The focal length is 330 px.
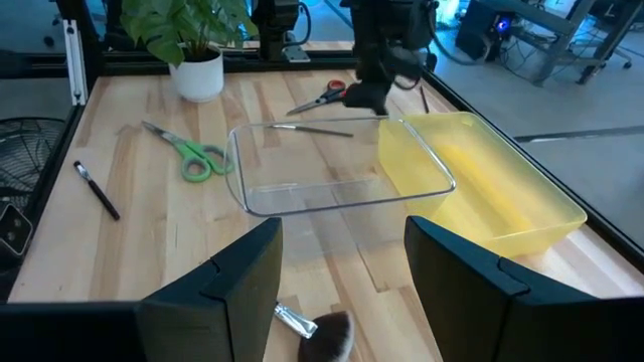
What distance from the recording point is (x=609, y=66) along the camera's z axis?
11.984 feet

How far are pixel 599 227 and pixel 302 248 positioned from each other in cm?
44.0

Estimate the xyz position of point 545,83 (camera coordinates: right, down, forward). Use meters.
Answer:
(2.223, -0.940, 3.208)

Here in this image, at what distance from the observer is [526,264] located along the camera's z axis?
419 millimetres

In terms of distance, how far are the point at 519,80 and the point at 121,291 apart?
3730 mm

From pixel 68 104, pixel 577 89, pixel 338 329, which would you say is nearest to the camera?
pixel 338 329

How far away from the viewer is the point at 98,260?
35.7 centimetres

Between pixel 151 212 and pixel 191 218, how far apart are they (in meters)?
0.052

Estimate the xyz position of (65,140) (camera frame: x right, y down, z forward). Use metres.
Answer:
(-0.388, -0.059, 0.494)

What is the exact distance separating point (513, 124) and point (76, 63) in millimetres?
2748

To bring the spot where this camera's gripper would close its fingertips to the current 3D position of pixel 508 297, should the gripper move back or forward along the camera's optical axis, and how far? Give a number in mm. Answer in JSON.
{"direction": "back", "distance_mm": 51}

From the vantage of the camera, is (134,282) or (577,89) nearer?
(134,282)

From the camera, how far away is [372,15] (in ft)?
1.594

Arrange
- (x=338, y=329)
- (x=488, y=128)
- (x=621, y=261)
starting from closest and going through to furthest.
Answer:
1. (x=338, y=329)
2. (x=621, y=261)
3. (x=488, y=128)

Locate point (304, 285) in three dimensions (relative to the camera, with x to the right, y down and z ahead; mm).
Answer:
(-18, 118, 365)

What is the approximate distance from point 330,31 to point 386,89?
3.366 metres

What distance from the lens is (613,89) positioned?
324.7cm

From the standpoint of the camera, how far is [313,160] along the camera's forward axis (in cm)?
53.2

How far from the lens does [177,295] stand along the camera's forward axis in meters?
0.060

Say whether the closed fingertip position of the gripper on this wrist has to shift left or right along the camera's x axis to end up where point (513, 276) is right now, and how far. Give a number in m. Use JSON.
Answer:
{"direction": "right", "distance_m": 0.028}

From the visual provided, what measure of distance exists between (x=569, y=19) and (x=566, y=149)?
1397mm

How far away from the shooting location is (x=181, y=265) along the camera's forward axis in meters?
0.365

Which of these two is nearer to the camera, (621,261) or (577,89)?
(621,261)

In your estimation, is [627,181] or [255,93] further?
[627,181]

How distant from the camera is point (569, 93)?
3.098 meters

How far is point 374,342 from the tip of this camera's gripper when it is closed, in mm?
265

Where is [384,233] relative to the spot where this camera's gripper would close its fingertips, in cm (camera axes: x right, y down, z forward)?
(7.0, 5.1, 30.6)
